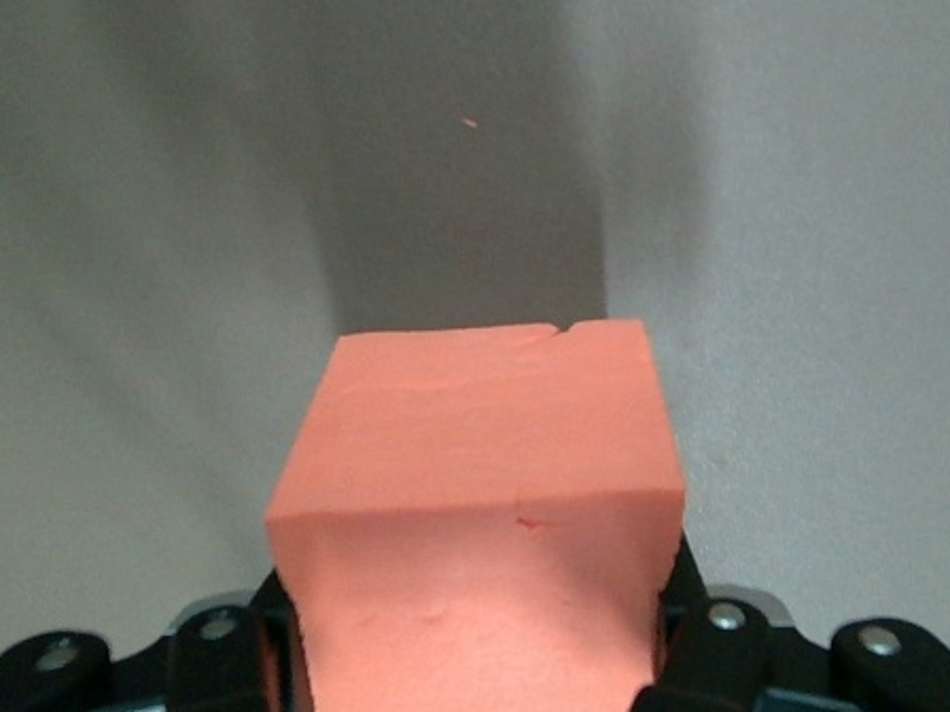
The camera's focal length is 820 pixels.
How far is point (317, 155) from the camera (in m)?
0.20
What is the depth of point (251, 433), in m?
0.22
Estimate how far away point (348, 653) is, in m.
0.12
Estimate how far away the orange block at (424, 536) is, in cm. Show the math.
True size ≈ 6.0 cm
Edges: (270, 536), (679, 536)
Size in pixels = 679 − 270 = 409 px
Distance = focal length × true size / size in pixels = 820 × 6.0 / 409 = 12.0 cm
